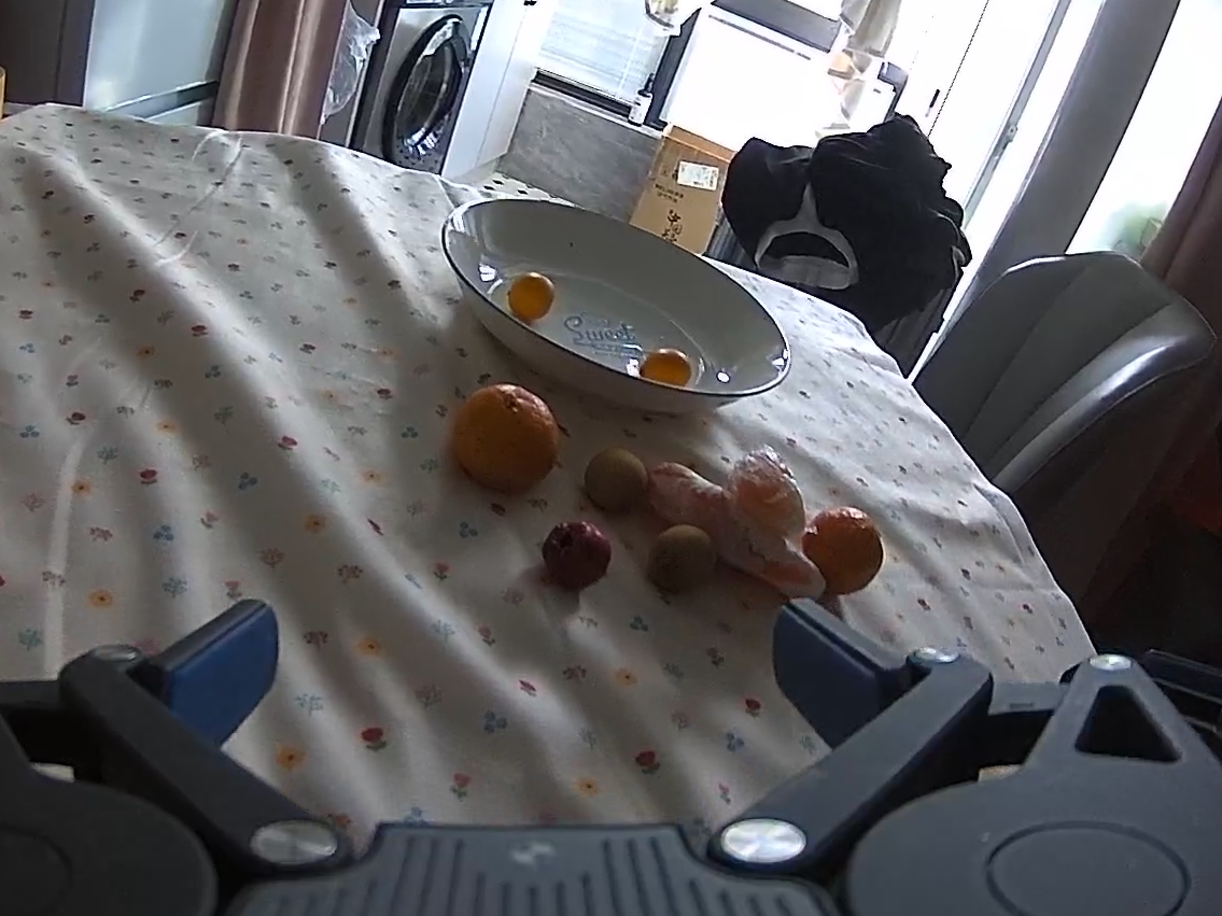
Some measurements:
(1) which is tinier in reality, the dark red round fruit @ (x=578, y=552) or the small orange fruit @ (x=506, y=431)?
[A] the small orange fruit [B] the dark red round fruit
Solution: [B] the dark red round fruit
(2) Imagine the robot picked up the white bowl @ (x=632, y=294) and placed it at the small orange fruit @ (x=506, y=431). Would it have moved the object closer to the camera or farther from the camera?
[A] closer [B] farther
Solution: [A] closer
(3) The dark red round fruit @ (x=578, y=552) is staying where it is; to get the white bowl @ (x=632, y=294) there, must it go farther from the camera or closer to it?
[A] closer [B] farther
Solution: [A] closer
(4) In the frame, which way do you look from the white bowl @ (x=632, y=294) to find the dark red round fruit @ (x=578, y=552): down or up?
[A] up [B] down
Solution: [B] down
